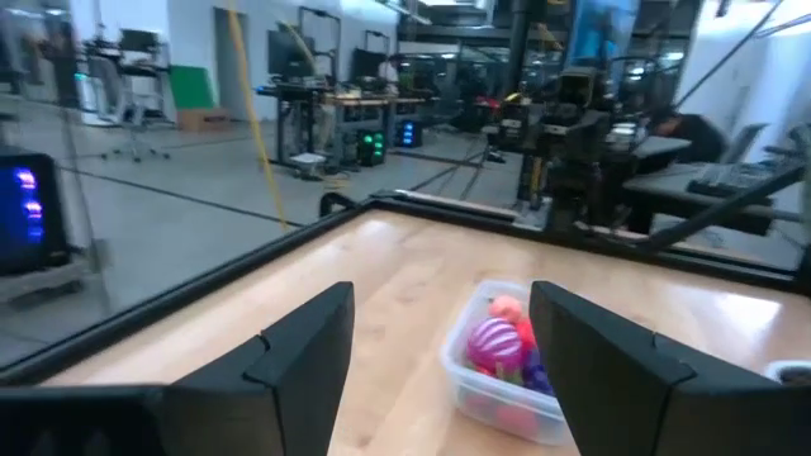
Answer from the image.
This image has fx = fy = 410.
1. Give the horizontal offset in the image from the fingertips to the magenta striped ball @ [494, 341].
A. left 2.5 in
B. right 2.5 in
B
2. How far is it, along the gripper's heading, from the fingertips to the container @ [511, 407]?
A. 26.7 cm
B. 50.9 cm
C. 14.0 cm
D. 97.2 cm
C
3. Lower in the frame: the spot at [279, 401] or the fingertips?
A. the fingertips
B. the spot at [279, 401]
B
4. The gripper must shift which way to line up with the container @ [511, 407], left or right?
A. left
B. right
B
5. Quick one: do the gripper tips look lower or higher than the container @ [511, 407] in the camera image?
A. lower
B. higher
B
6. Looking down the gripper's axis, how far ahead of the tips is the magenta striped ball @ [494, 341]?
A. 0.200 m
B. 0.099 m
A
